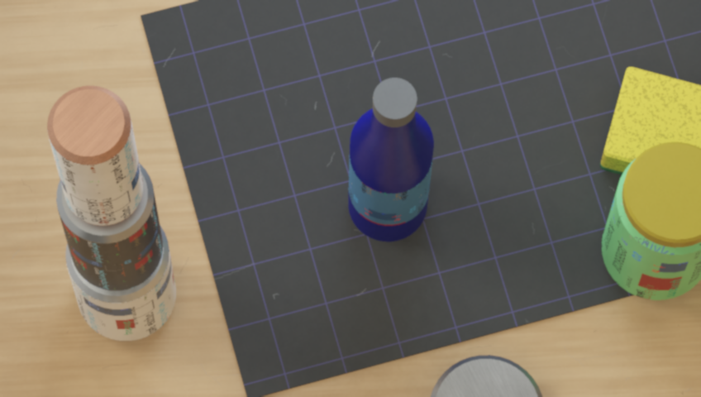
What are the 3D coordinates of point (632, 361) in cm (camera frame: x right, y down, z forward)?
(21.1, 12.2, 213.8)

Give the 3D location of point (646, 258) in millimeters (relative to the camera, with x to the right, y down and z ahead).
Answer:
(213, 43, 2058)

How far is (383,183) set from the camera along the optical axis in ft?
6.672

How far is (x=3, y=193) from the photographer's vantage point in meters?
2.175

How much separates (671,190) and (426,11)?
0.956 feet

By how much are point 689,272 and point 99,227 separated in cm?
44.9

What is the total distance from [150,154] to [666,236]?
41.5 cm

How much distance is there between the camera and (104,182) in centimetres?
183.7

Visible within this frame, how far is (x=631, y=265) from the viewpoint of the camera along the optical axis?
2.091 m

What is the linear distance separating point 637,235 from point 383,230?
8.10 inches

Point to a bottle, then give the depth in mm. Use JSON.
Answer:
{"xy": [390, 165], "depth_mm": 2016}

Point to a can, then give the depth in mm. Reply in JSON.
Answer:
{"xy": [96, 155], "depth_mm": 1798}

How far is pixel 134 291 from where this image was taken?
203.7cm

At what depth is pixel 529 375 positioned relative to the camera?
210.1 cm

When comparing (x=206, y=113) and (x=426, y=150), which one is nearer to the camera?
(x=426, y=150)

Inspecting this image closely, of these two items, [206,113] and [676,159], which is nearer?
[676,159]

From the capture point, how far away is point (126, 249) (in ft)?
6.391

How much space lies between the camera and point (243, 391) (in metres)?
2.128
